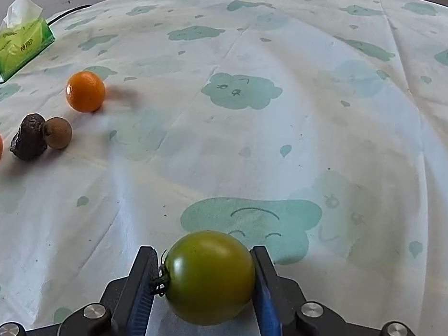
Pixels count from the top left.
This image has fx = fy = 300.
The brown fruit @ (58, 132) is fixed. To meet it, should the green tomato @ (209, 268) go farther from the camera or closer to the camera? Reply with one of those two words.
Farther
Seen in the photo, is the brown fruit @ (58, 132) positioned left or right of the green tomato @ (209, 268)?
Left
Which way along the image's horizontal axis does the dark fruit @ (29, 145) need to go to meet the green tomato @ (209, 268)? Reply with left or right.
Right
